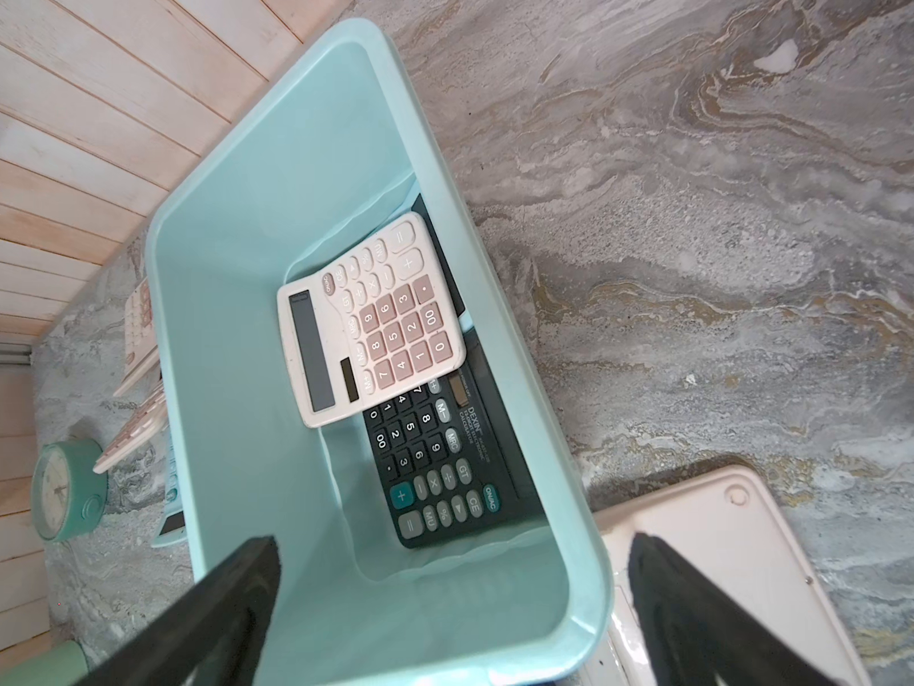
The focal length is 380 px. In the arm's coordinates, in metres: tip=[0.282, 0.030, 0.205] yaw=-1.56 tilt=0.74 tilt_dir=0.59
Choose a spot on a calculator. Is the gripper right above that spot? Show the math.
Calculator: at (370, 324)
Going straight down, the gripper lands at: (584, 451)
Gap right in the image: about -0.146 m
Gap up in the image: about 0.086 m
Image right, in the arm's axes = (cos(yaw), sin(yaw)) = (cos(-1.56), sin(-1.56)) = (0.011, -1.000)
Image up, in the arm's axes = (-sin(yaw), cos(yaw)) = (1.000, 0.011)
Move = gap right * image right + gap up * image up = -0.146 * (0.011, -1.000) + 0.086 * (1.000, 0.011) = (0.084, 0.147) m
New position = tip + move = (0.282, 0.030) + (0.084, 0.147) = (0.366, 0.177) m
Distance to move = sqrt(0.084^2 + 0.147^2) = 0.169 m
Lined up (within 0.02 m)? 0.169 >= 0.02, so no
